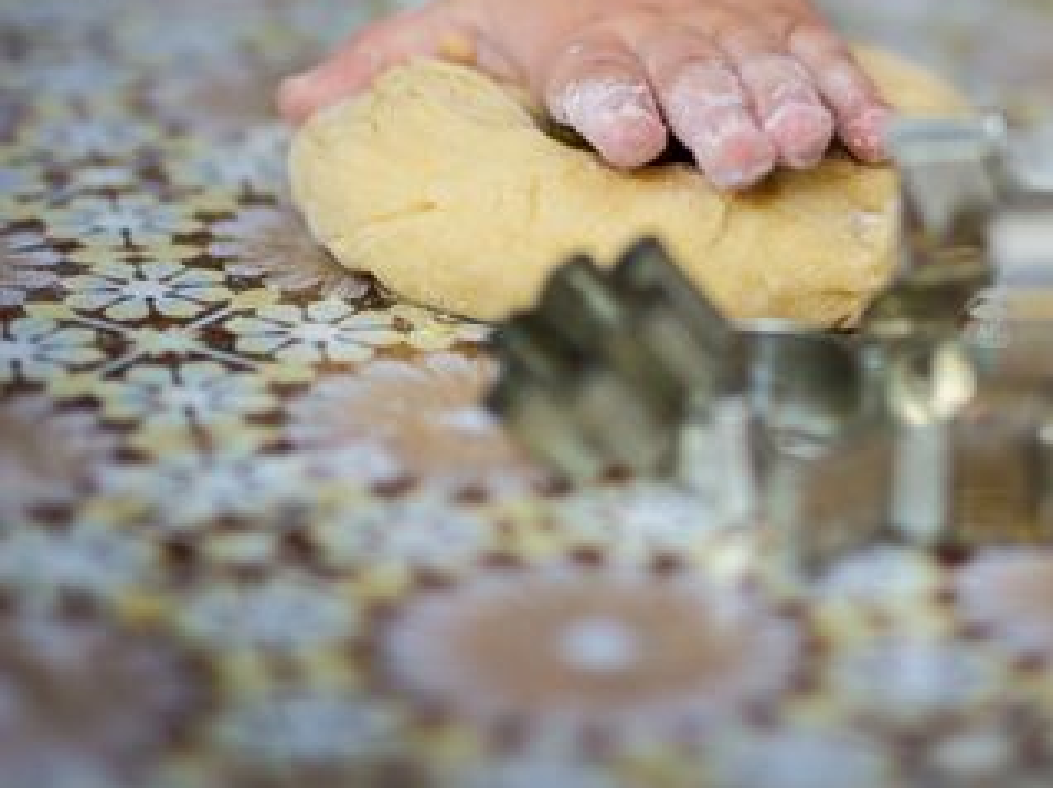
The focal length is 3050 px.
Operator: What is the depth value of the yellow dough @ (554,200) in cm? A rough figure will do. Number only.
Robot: 50
